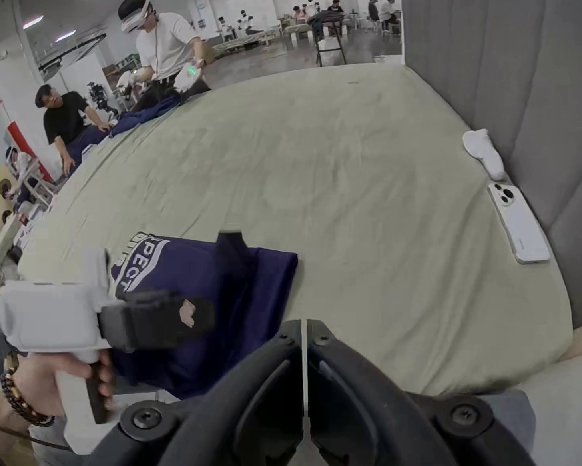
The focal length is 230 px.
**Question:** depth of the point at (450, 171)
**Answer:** It's roughly 327 millimetres from the lens.

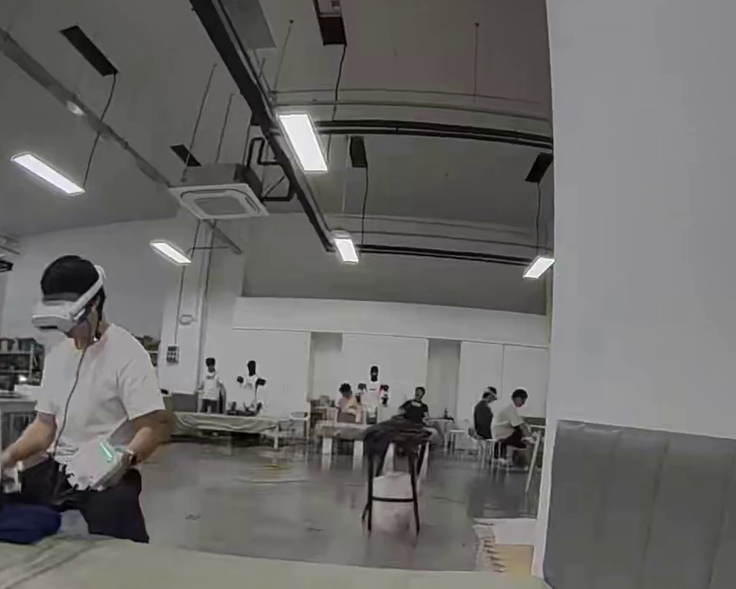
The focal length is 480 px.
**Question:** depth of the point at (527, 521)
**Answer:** It's roughly 3266 millimetres from the lens.

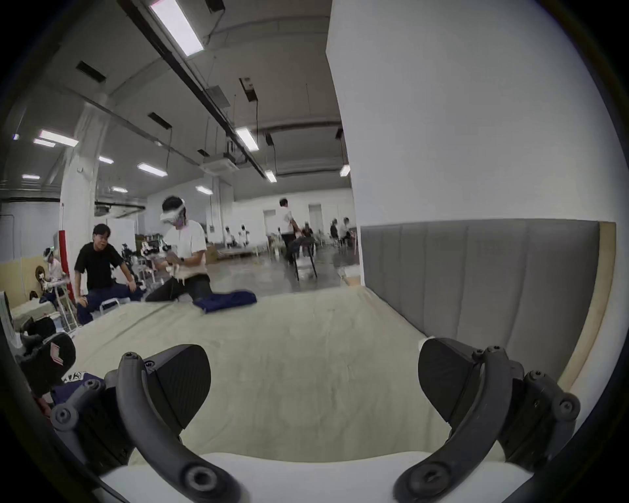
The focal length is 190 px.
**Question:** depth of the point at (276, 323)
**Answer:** It's roughly 756 millimetres from the lens.

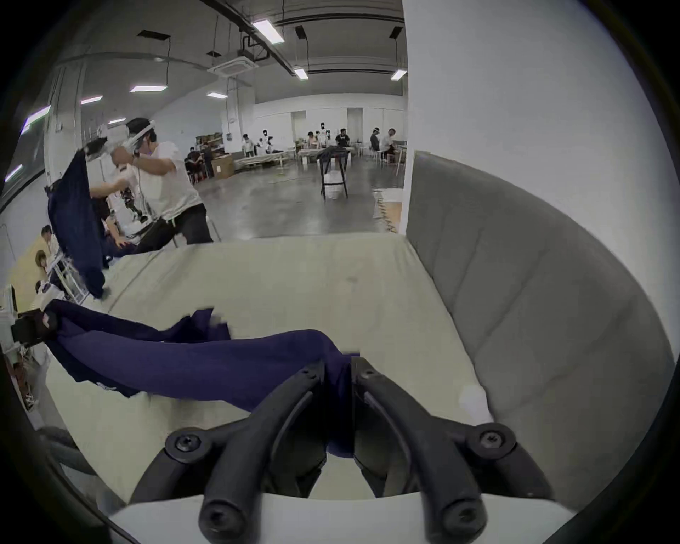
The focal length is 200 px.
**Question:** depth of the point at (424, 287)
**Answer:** It's roughly 609 millimetres from the lens.

